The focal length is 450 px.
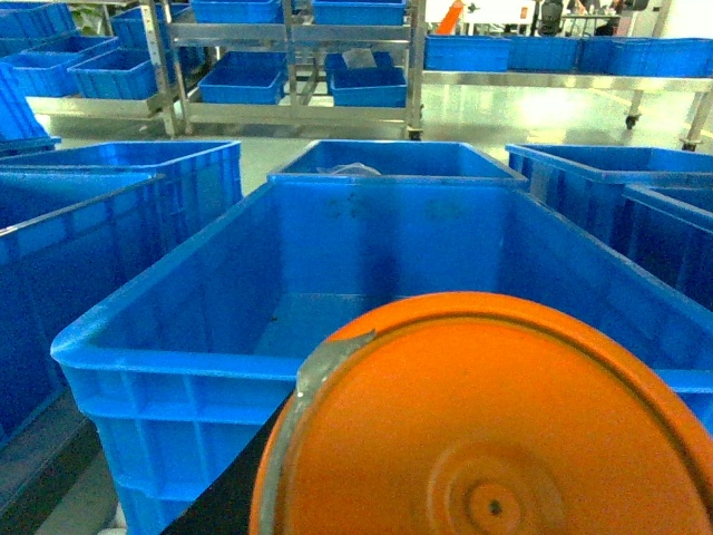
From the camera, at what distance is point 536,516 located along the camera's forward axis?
70 millimetres

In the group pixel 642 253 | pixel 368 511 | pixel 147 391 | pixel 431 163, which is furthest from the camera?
pixel 431 163

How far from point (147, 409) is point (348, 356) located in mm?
144

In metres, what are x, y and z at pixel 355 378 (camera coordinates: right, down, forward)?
(-0.002, 0.020, 0.086)

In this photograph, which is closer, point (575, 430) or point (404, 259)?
point (575, 430)

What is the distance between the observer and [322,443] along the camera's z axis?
79 mm

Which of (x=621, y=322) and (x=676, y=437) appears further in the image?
(x=621, y=322)

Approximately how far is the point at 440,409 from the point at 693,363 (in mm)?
216

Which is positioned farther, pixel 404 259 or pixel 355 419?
pixel 404 259

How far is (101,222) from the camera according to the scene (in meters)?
0.472

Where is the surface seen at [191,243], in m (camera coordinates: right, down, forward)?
(-0.128, -0.025, 0.331)

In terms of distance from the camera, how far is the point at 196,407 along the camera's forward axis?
0.190 meters

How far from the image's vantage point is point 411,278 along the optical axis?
1.977ft

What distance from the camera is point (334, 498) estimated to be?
0.073 m

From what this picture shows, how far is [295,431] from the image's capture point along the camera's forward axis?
0.080 metres

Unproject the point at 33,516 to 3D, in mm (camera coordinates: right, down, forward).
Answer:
(-222, 161, 301)

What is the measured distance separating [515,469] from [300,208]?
1.724 feet

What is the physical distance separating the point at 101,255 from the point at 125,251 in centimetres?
4.5

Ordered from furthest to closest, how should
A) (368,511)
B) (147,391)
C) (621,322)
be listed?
(621,322) → (147,391) → (368,511)

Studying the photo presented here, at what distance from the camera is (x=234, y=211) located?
428 millimetres

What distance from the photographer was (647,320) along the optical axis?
27.0 cm

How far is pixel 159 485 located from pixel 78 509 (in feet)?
0.534

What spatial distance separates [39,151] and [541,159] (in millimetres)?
1050
